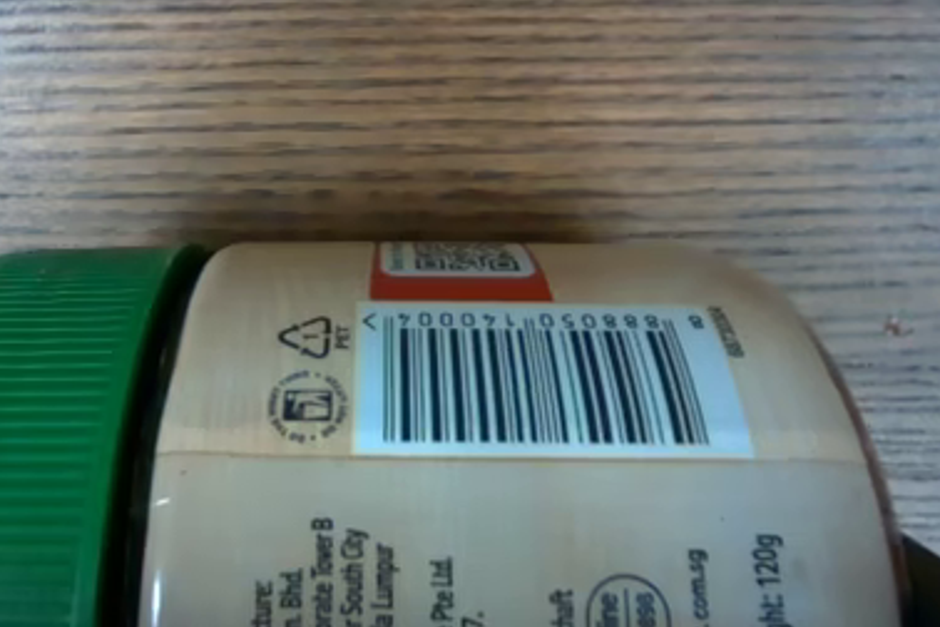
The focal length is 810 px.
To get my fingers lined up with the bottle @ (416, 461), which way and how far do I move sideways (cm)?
0.3 centimeters right
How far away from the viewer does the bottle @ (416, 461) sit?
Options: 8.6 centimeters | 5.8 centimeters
5.8 centimeters
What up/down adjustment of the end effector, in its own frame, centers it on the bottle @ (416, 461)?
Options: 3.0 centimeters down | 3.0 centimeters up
3.0 centimeters up
